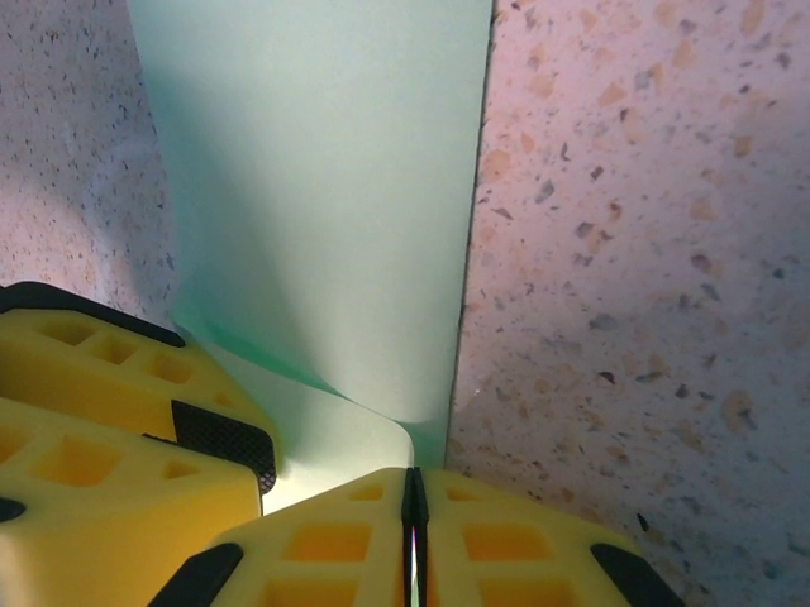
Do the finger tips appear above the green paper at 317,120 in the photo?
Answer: No.
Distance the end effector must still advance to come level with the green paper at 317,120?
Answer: I'd say 36 mm.
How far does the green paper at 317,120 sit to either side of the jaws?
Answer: 19 mm to the left or so.
